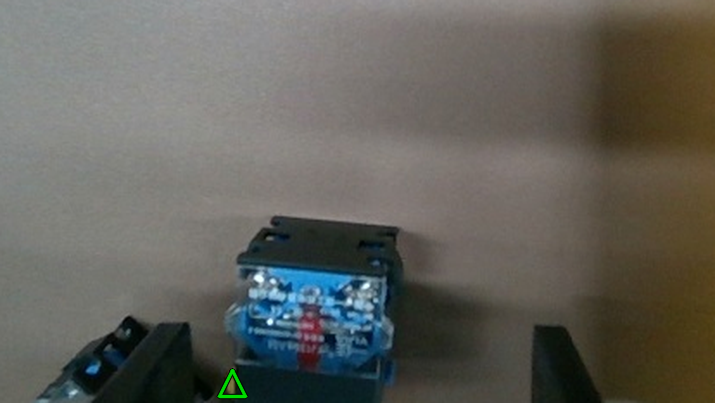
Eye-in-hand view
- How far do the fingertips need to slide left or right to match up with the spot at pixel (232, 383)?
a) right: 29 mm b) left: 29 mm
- b
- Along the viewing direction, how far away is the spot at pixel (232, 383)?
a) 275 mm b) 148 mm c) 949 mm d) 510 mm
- b
